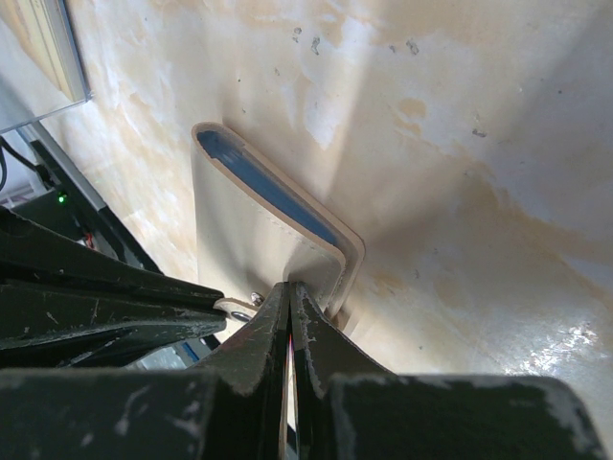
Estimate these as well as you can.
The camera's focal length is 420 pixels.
measured depth of the surface at (253, 234):
5.8in
measured depth of the surface at (217, 142):
5.9in
measured depth of the surface at (410, 333):
5.3in
